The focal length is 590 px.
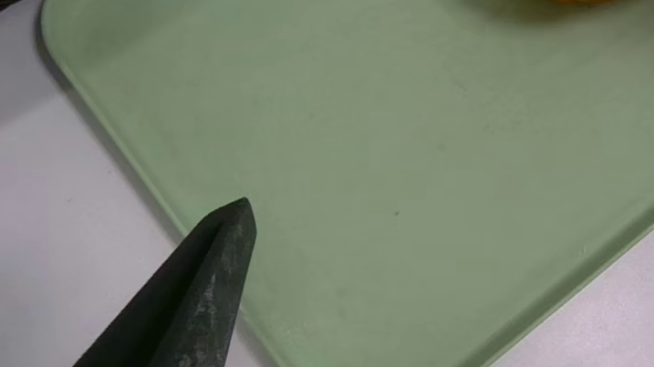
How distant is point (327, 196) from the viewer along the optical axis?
0.297 m

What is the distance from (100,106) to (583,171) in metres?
0.246

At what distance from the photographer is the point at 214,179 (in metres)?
0.297

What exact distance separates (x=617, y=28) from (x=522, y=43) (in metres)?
0.061

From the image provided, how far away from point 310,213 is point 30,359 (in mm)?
139

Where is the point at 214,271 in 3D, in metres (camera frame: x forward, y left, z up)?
(0.101, 0.018, -0.015)

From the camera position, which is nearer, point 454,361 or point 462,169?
point 454,361

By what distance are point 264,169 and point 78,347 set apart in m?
0.116

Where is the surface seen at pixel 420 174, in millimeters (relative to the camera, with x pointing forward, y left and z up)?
(301, -48, 5)

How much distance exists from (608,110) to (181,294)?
0.290m

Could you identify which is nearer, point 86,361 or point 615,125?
point 86,361

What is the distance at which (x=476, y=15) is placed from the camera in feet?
1.063

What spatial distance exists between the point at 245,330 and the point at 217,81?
0.123 meters

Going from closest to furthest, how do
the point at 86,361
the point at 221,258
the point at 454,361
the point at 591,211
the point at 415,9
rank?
the point at 86,361, the point at 221,258, the point at 454,361, the point at 591,211, the point at 415,9

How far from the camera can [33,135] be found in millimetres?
302

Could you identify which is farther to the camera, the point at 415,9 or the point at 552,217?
the point at 415,9

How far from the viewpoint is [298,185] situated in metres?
0.298

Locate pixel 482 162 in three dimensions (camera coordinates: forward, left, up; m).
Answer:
(0.304, -0.082, 0.011)

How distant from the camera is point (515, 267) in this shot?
291mm

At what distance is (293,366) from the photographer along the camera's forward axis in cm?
27.7

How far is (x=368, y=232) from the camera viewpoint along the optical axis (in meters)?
0.293

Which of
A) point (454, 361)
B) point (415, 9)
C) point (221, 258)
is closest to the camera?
point (221, 258)

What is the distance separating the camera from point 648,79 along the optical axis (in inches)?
12.60
